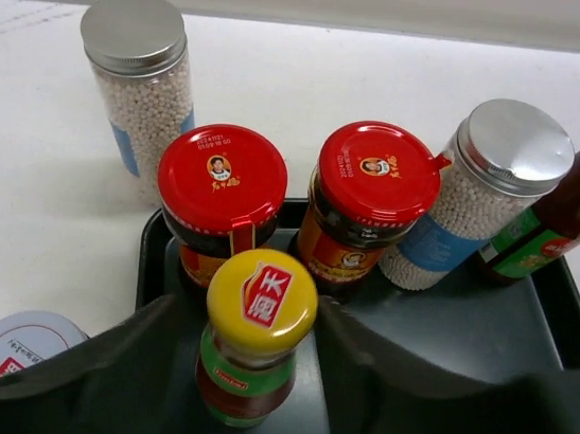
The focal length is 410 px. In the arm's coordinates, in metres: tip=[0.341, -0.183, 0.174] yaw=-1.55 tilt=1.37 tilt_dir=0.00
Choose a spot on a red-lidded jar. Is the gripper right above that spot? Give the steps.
Red-lidded jar: at (221, 172)
Going straight down, the gripper lands at: (244, 305)
Error right in the picture ~ -0.011 m
Error up in the picture ~ 0.081 m
Picture right, in the arm's axes = (cos(yaw), sin(yaw)) = (cos(-1.55), sin(-1.55)) = (0.021, -1.000)
Picture up, in the arm's axes = (-sin(yaw), cos(yaw)) = (1.000, 0.021)
Move = error right * picture right + error up * picture up = -0.011 * (0.021, -1.000) + 0.081 * (1.000, 0.021) = (0.081, 0.013) m
Target = tip + move = (0.341, -0.183) + (0.081, 0.013) = (0.422, -0.170) m
Distance to move = sqrt(0.081**2 + 0.013**2) = 0.082 m
Lined up (within 0.02 m)? 0.082 >= 0.02, so no
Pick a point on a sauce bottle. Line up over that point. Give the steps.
Sauce bottle: at (565, 217)
Going straight down, the gripper lands at: (244, 305)
Error right in the picture ~ 0.211 m
Error up in the picture ~ 0.092 m
Picture right, in the arm's axes = (cos(yaw), sin(yaw)) = (cos(-1.55), sin(-1.55)) = (0.021, -1.000)
Picture up, in the arm's axes = (-sin(yaw), cos(yaw)) = (1.000, 0.021)
Move = error right * picture right + error up * picture up = 0.211 * (0.021, -1.000) + 0.092 * (1.000, 0.021) = (0.096, -0.209) m
Target = tip + move = (0.341, -0.183) + (0.096, -0.209) = (0.437, -0.392) m
Distance to move = sqrt(0.096**2 + (-0.209)**2) = 0.230 m
Lined up before the move (within 0.02 m)? 0.230 >= 0.02, so no
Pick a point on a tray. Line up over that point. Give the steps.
Tray: at (490, 333)
Going straight down, the gripper lands at: (244, 305)
Error right in the picture ~ 0.210 m
Error up in the picture ~ 0.046 m, ignoring height (the point only appears below the landing spot because of the viewpoint)
Picture right, in the arm's axes = (cos(yaw), sin(yaw)) = (cos(-1.55), sin(-1.55)) = (0.021, -1.000)
Picture up, in the arm's axes = (-sin(yaw), cos(yaw)) = (1.000, 0.021)
Move = error right * picture right + error up * picture up = 0.210 * (0.021, -1.000) + 0.046 * (1.000, 0.021) = (0.050, -0.209) m
Target = tip + move = (0.341, -0.183) + (0.050, -0.209) = (0.391, -0.392) m
Distance to move = sqrt(0.050**2 + (-0.209)**2) = 0.215 m
Lined up before the move (within 0.02 m)? 0.215 >= 0.02, so no
